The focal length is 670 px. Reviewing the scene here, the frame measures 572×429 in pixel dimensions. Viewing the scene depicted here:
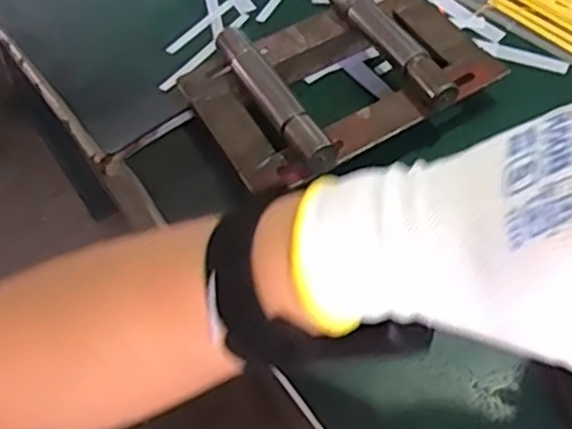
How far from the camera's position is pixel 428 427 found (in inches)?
14.27

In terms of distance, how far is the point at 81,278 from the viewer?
0.984 feet

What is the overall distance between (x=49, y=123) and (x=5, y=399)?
1469 millimetres

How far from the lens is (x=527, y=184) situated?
19.1 centimetres

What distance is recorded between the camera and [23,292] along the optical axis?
30.9 cm

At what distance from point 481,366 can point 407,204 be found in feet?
0.579

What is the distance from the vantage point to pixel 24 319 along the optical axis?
30.3 cm

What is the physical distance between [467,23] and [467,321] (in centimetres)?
36.2

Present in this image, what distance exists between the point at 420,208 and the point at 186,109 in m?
0.307

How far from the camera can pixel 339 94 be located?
51.0 centimetres

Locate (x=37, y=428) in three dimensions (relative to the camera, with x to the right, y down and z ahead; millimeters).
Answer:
(-101, 87, 307)

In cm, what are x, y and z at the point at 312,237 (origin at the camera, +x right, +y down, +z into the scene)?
(1.0, 0.7, 23.6)

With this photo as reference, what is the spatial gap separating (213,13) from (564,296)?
16.95 inches

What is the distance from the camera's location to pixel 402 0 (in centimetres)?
50.4

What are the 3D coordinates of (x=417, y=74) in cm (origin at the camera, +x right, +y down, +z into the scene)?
(8.7, -9.3, 42.8)

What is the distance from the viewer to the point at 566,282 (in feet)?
0.620

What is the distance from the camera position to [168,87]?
1.674 feet
